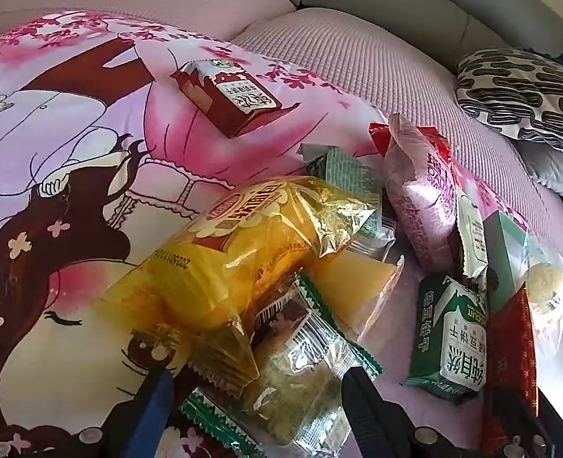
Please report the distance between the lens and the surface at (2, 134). Around 132 mm
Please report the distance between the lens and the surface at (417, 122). Around 369 mm
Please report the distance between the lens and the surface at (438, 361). Around 138 mm
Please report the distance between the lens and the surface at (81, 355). Around 104 mm
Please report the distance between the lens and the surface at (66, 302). Around 113 mm
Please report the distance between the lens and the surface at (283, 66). Around 307 mm
